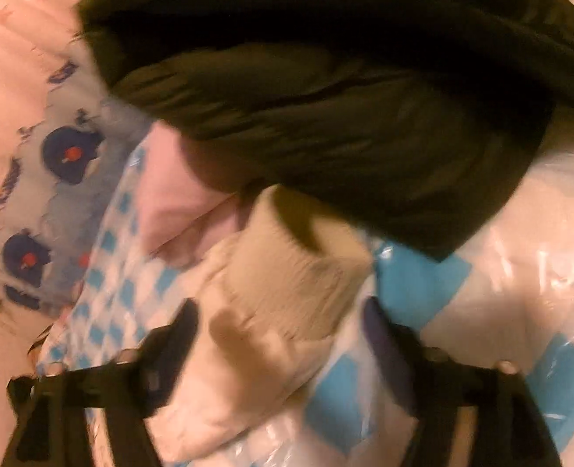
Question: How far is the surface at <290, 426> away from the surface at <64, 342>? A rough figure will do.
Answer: 923 mm.

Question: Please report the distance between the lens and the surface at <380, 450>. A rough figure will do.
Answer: 115 mm.

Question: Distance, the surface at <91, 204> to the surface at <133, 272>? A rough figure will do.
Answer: 489 mm.

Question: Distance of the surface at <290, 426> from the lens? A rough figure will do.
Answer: 155 mm.

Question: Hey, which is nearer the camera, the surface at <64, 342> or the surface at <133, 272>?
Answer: The surface at <133, 272>.

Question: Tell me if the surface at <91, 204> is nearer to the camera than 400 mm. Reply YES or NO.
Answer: NO.

